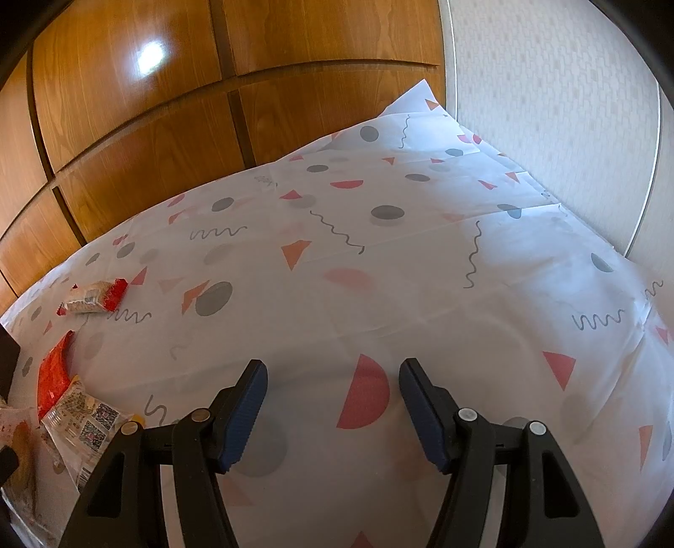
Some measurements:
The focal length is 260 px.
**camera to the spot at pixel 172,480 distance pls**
8.3 centimetres

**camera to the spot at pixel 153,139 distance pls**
28.3 centimetres

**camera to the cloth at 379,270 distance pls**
16.9 centimetres

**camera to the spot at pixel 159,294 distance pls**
18.1 centimetres

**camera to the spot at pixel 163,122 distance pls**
27.2 centimetres

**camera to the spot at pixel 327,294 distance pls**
15.9 centimetres

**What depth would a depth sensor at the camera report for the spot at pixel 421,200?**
23.6 centimetres

